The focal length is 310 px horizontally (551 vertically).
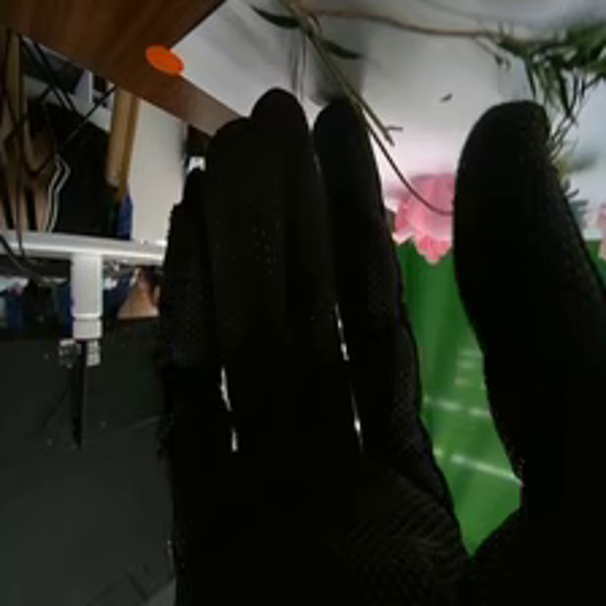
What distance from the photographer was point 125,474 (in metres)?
0.747

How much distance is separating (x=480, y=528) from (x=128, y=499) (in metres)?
1.206

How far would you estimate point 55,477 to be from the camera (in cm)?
63.6

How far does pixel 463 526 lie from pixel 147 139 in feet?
6.543

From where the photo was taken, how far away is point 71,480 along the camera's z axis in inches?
25.85

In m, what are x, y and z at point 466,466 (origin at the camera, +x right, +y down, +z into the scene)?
(0.630, 0.366, 1.191)

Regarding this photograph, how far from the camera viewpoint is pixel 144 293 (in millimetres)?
945

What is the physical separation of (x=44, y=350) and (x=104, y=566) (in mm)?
309

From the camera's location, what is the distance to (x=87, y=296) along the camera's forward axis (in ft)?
2.025

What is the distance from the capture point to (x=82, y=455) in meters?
0.673

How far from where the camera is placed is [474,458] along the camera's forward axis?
1173 millimetres

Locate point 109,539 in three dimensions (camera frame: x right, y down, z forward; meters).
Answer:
(-0.463, 0.317, 0.714)

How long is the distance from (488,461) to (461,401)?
0.494 ft

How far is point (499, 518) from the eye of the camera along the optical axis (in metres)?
1.133

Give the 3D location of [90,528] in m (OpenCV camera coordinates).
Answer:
(-0.487, 0.290, 0.685)

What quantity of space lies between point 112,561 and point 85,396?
0.246 meters

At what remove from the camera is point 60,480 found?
25.33 inches
